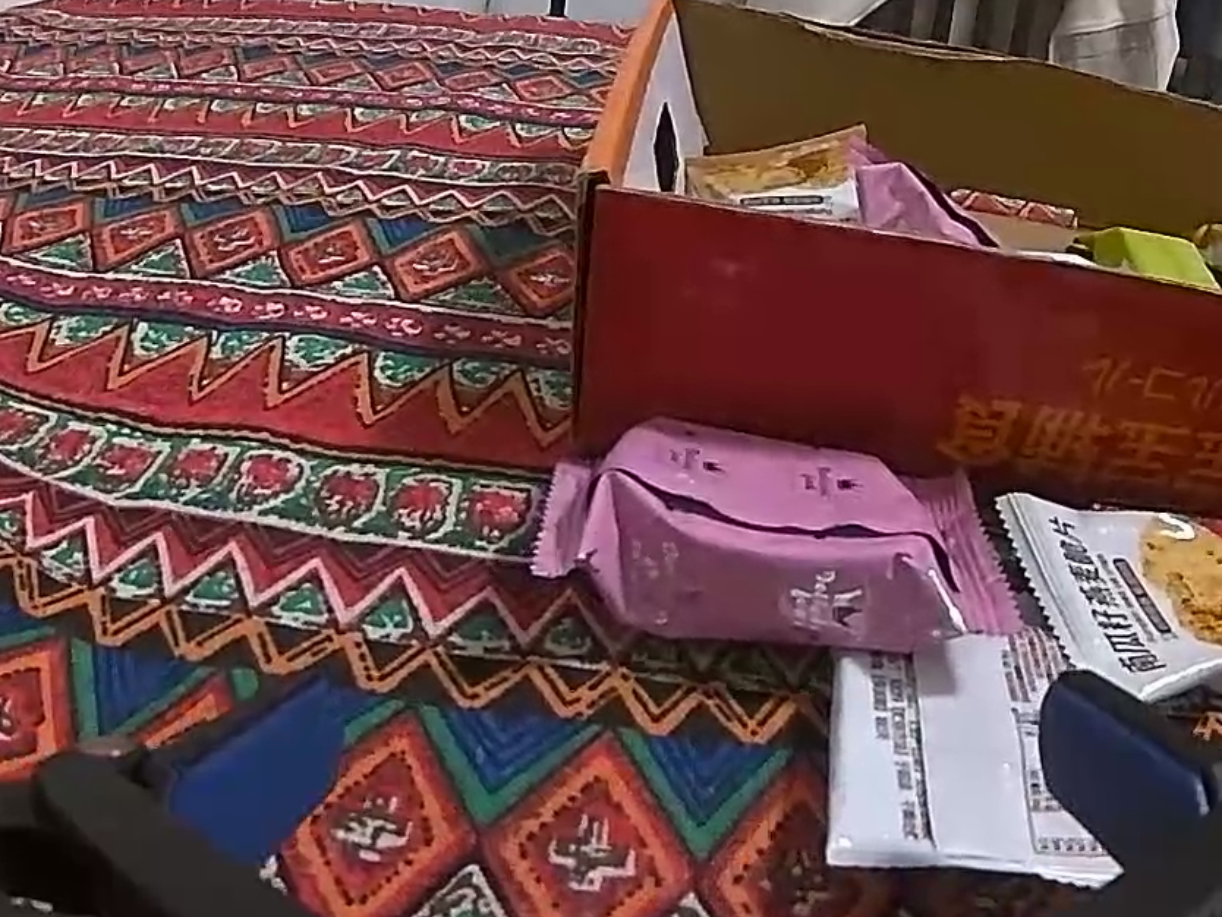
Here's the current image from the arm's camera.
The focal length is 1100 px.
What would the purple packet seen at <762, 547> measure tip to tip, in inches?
Around 3.6 in

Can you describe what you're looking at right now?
I see a red open cardboard box with packaged snacks in it, and a purple packet and some white packets lying beside it on a colourful cloth with zigzag and diamond patterns, with my gripper's dark and blue fingertips at the bottom.

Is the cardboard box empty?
No, there are some wrapped packets inside the box.

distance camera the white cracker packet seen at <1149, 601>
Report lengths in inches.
Around 8.8 in

